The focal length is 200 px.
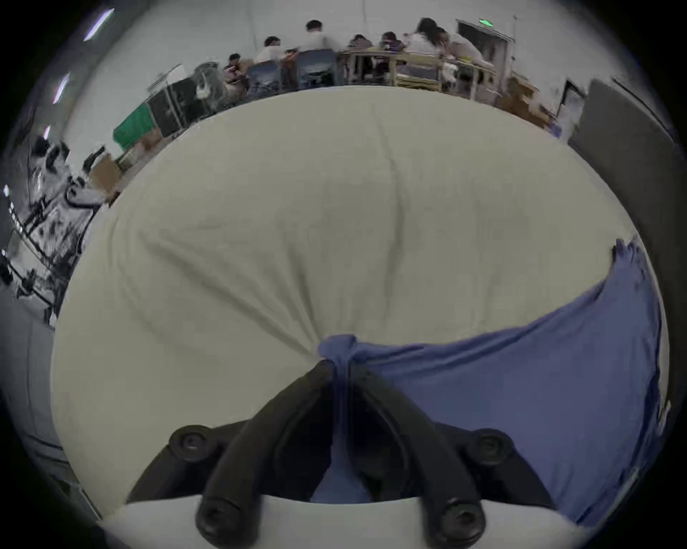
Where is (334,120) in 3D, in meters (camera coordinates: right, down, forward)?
(-0.019, -0.315, 0.334)

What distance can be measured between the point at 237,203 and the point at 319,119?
11.42 inches

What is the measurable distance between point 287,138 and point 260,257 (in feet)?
0.856

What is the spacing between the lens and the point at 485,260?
0.498ft

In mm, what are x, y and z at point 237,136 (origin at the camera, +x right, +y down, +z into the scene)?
(-248, -327, 362)

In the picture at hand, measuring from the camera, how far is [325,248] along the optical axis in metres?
0.166

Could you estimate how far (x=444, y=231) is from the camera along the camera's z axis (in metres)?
0.166

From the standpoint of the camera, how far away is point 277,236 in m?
0.179

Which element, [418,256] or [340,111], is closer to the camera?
[418,256]

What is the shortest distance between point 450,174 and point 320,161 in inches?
6.66

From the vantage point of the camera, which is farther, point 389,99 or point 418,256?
point 389,99

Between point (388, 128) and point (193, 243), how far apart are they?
34.9cm

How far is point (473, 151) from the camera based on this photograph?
0.251 meters

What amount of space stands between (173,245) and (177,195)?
147 millimetres

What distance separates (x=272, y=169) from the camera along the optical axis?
0.793ft

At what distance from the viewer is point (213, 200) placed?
223 mm

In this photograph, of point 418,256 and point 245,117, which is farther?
point 245,117

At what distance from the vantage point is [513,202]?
0.186 metres

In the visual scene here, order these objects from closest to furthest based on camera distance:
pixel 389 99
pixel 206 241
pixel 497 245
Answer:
1. pixel 497 245
2. pixel 206 241
3. pixel 389 99

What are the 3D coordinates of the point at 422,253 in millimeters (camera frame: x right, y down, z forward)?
(64, -18, 157)

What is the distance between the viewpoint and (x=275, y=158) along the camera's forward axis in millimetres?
260

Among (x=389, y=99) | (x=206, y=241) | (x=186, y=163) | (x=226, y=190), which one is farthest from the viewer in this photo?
(x=389, y=99)

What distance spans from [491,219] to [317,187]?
19.1cm
